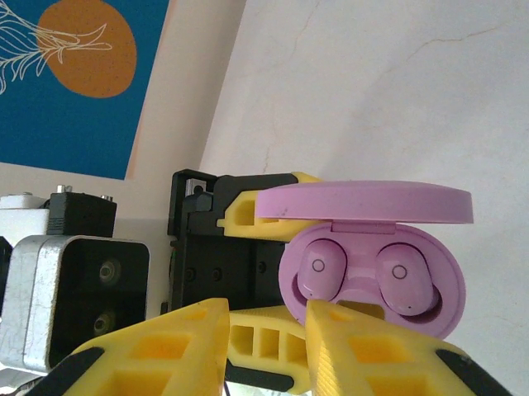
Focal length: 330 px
From the pink charging case at (364, 261) to the earbud at (408, 292): what is the 3D move in camera-relative left/right, up/down and forward/back? (in cm) No need to be exact. Count left and down and forward as positive.
-1, 1, -1
Starting from the lid, which way in the image do you go to reach the earbud: up or down?
down
Is the width of the earbud shorter than 3 centimeters? (yes/no)
yes
